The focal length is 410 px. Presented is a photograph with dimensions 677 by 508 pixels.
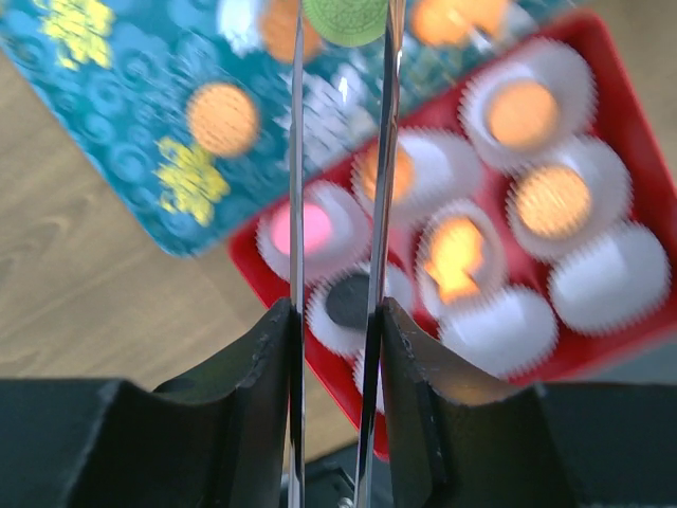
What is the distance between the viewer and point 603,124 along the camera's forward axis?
0.26 metres

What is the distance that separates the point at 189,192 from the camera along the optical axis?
12.29 inches

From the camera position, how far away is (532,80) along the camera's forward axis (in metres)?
0.26

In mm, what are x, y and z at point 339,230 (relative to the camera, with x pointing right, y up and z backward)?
(-2, 20, -300)

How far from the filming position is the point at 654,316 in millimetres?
276

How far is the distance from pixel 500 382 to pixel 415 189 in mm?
228

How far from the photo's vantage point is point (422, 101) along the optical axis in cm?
27.6

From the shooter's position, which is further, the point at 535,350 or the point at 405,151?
the point at 535,350

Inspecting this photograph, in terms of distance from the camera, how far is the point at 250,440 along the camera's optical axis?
0.07m

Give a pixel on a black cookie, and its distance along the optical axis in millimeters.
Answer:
[349,300], 314 millimeters

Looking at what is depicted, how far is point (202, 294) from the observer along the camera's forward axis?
341 mm

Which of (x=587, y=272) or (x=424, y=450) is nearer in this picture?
(x=424, y=450)

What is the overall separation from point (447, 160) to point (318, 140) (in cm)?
9.1

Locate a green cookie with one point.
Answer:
(344, 19)

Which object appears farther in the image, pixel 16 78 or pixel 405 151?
pixel 16 78

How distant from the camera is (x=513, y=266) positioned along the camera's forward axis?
30.3 cm

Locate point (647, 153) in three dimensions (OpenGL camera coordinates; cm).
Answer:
(17.7, 6.0, -23.7)

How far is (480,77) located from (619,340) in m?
0.20

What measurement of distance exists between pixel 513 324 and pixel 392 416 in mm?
237

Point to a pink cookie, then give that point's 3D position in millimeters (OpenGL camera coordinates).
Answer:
(317, 227), at (-18, 22, -299)
